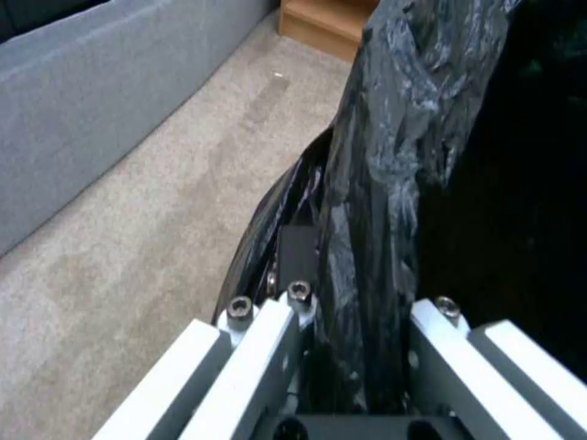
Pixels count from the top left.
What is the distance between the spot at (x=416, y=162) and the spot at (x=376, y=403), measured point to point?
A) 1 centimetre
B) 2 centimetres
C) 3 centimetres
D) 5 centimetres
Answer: D
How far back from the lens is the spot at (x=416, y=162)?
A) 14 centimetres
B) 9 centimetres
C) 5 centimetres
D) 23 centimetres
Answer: B
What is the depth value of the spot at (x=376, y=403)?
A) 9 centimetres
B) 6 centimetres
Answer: A
